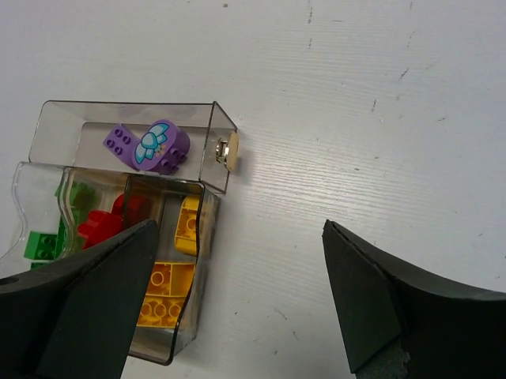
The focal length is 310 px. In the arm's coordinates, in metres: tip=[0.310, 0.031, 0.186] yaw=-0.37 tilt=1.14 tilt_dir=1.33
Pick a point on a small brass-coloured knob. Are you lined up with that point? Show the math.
Small brass-coloured knob: at (228, 152)
Going straight down, the gripper lands at: (293, 249)
Gap right in the picture ≈ -0.055 m
Gap up in the picture ≈ 0.091 m
Picture right, in the arm's axes = (cos(yaw), sin(yaw)) = (cos(-0.37), sin(-0.37)) = (0.932, -0.362)
Picture up, in the arm's axes = (-sin(yaw), cos(yaw)) = (0.362, 0.932)
Move = gap right · picture right + gap up · picture up = -0.055 · (0.932, -0.362) + 0.091 · (0.362, 0.932) = (-0.018, 0.105) m
Goal = tip + move = (0.310, 0.031) + (-0.018, 0.105) = (0.292, 0.136) m
Length of the move = √((-0.018)² + 0.105²) = 0.107 m
Lined up (within 0.02 m)? 0.107 ≥ 0.02, so no
